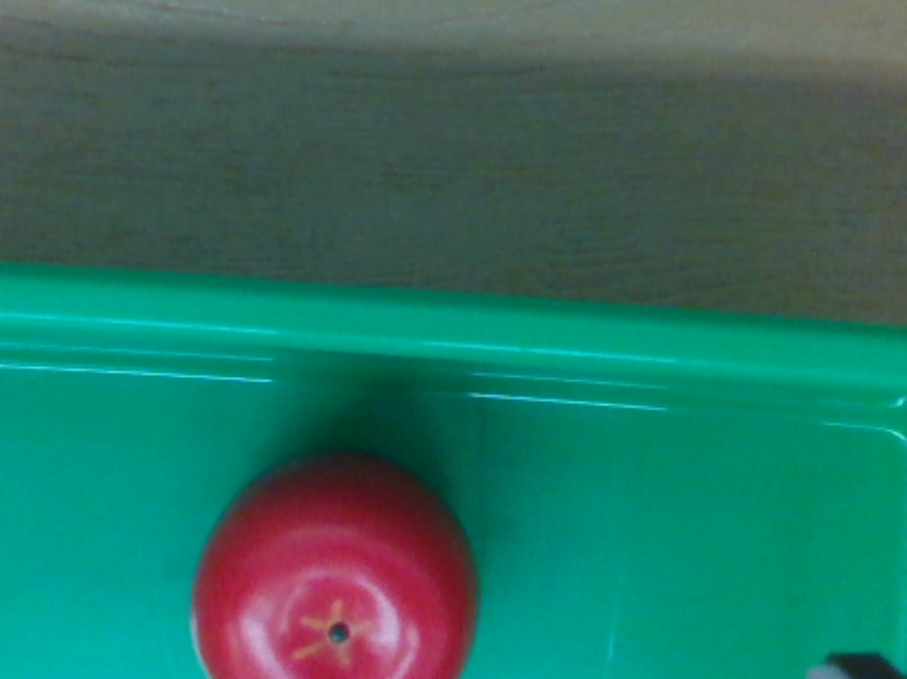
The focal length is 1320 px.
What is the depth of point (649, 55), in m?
0.403
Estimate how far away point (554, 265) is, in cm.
40.2
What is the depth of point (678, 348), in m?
0.273
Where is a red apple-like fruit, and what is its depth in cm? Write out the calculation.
Position in the image: (337, 588)
Endpoints: (196, 585), (476, 585)
Span in the image = 476 - 196 = 280 px
True span: about 7.2 cm
Distance = focal length * true span / span in the image = 1320 * 7.2 / 280 = 33.9 cm
